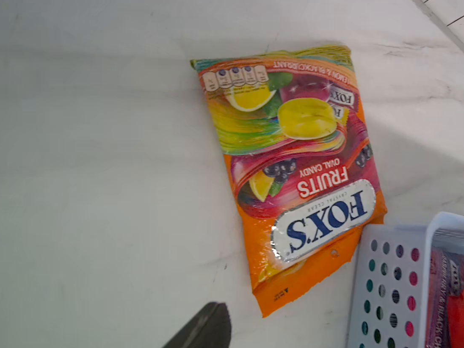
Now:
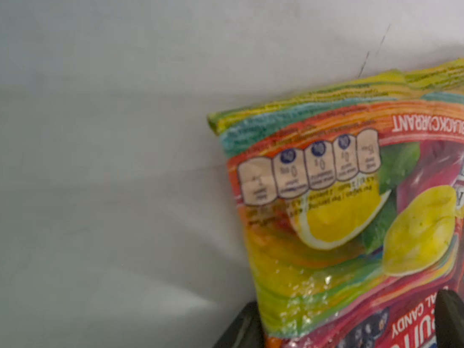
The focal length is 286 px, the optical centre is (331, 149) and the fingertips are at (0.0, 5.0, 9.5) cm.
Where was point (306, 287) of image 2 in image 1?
[237, 128]
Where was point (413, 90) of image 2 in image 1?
[285, 53]
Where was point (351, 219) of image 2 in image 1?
[256, 100]
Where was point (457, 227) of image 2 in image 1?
[340, 128]
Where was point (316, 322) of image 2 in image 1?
[248, 150]
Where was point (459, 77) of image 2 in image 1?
[323, 51]
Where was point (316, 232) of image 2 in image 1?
[238, 103]
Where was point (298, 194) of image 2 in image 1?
[228, 87]
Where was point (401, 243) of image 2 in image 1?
[290, 119]
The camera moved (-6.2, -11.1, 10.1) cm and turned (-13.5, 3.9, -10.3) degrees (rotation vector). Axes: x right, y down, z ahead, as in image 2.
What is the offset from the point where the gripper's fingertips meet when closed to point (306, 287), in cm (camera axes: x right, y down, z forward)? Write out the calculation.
Same point in image 1: (237, 128)
Lens distortion: small
With the camera's turn undone = (237, 128) rotated by (13.5, -3.9, 10.3) degrees = (221, 36)
Shift in y = 36 − 287 = -251 px
Pixels from centre = 36 − 149 = -113 px
Depth = (focal length × move down − pixels from centre × move ahead) ÷ shift = (286 × (-11.1) − (-113) × 10.1) ÷ (-251) = (-3174.6 − (-1141.3)) ÷ (-251) = -2033.3 ÷ (-251) = 8.1 cm
Right of the camera ≈ -0.7 cm
Down from the camera ≈ 3.7 cm
Offset = (right, down, depth) − fingertips = (-0.7, 3.7, 8.1) − (0.0, 5.0, 9.5) = (-0.7, -1.3, -1.4) cm
Between the fingers? no
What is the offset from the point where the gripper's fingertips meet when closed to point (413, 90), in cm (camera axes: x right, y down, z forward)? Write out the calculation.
Same point in image 1: (285, 53)
Lens distortion: small, but non-square pixels can throw off triangulation
Depth by eye ≈ 10.2 cm
Right of the camera = (x − centre x) × depth ÷ focal length = (413 − 331) × 10.2 ÷ 286 = 2.9 cm
Down from the camera = (y − centre y) × depth ÷ focal length = (90 − 149) × 10.2 ÷ 286 = -2.1 cm
Offset = (right, down, depth) − fingertips = (2.9, -2.1, 10.2) − (0.0, 5.0, 9.5) = (2.9, -7.1, 0.7) cm
Between the fingers? no
